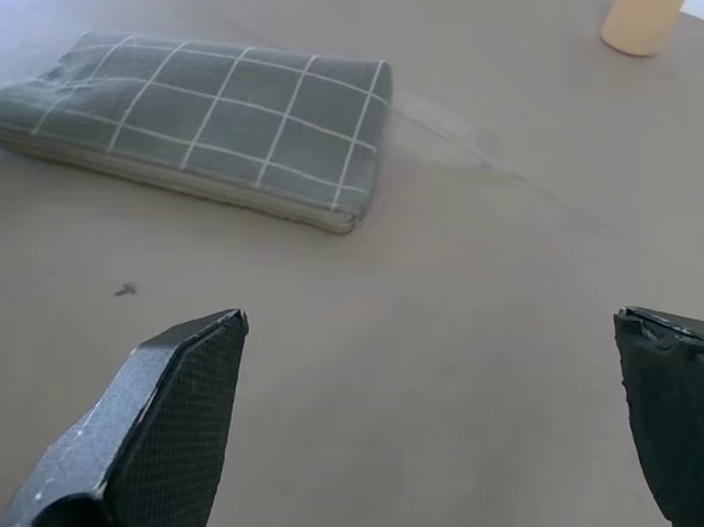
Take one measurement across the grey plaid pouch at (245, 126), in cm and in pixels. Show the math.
Actual size ≈ 21.9 cm
Endpoints: (16, 85), (379, 150)
Apparent size = √((379 - 16)² + (150 - 85)²) = 369 px
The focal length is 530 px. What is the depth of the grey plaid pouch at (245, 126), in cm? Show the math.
Distance = focal length × actual size / apparent size = 530 × 21.9 / 369 = 31.5 cm
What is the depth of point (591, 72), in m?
0.450
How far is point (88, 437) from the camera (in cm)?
6.1
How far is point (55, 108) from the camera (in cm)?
28.8
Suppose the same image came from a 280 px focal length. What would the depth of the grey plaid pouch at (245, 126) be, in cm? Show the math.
Distance = focal length × actual size / apparent size = 280 × 21.9 / 369 = 16.6 cm
